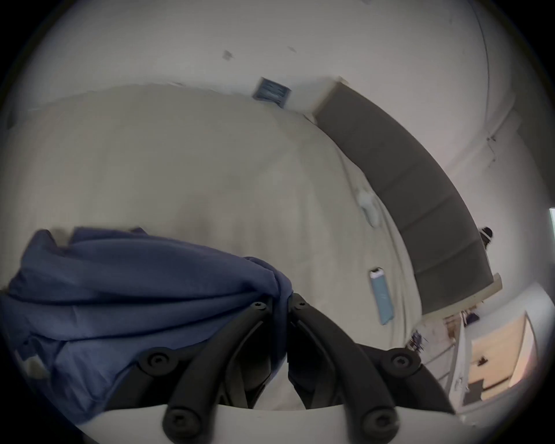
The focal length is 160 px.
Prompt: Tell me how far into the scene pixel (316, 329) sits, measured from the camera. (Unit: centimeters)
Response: ~6.5 centimeters.

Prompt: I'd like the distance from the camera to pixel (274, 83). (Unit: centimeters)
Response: ~66.3 centimeters.

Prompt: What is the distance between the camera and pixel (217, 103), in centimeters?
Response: ~44.4 centimeters.

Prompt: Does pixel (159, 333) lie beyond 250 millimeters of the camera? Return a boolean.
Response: False

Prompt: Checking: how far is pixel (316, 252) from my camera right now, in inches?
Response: ~11.5 inches.

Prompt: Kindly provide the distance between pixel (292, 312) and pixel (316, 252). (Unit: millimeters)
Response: ~218 millimeters.

